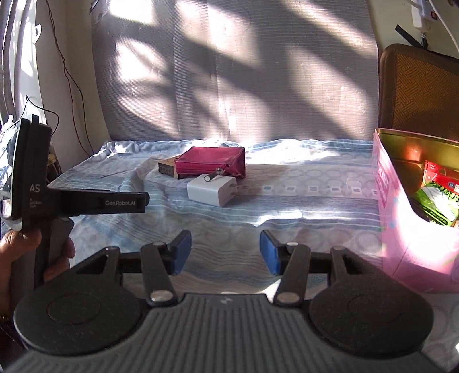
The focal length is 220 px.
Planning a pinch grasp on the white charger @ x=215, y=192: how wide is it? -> About 1.4 inches.
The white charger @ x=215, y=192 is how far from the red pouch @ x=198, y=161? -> Best guess: 3.1 inches.
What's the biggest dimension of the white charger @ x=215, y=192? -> 2.6 inches, roughly.
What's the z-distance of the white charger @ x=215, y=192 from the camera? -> Looks like 10.7 inches.
